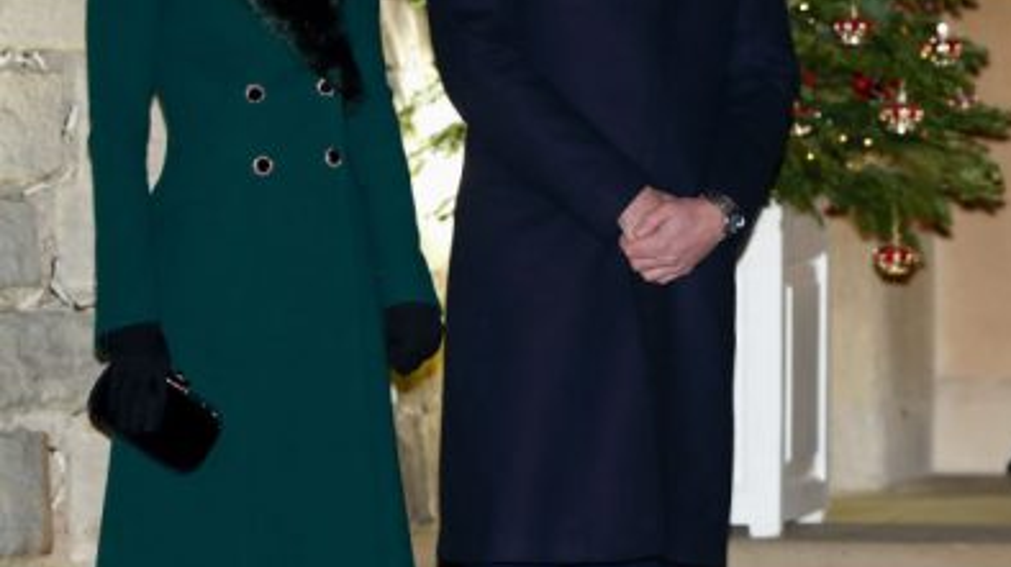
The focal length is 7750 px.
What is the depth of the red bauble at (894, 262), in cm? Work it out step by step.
Endpoints: (871, 262), (923, 262)
Actual size ≈ 12.1 cm
Size in pixels = 923 − 871 = 52 px
Depth = focal length × actual size ÷ size in pixels = 7750 × 12.1 ÷ 52 = 1803.4 cm
